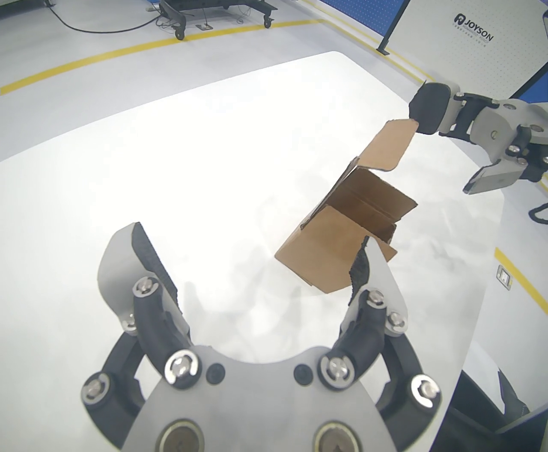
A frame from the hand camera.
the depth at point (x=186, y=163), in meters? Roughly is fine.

0.28 m

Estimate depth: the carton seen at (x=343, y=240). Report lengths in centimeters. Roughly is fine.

17 cm

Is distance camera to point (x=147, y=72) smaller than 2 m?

yes

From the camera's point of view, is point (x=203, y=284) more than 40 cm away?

no

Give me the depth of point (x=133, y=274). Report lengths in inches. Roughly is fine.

3 in

